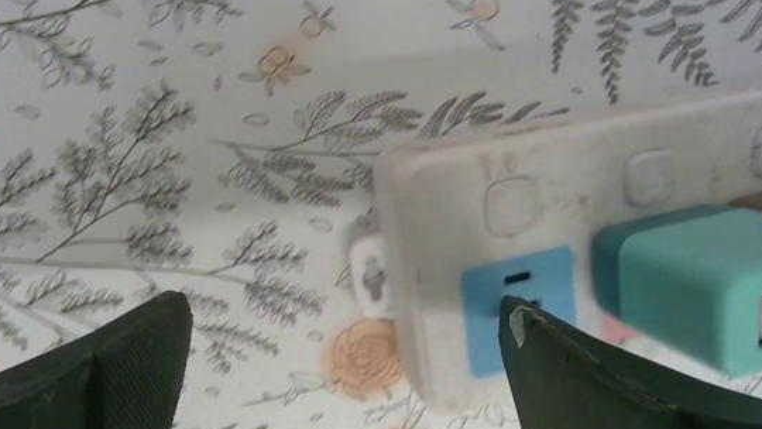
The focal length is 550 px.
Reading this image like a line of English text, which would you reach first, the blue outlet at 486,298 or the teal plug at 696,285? The blue outlet.
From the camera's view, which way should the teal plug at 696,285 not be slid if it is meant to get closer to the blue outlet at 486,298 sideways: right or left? Right.
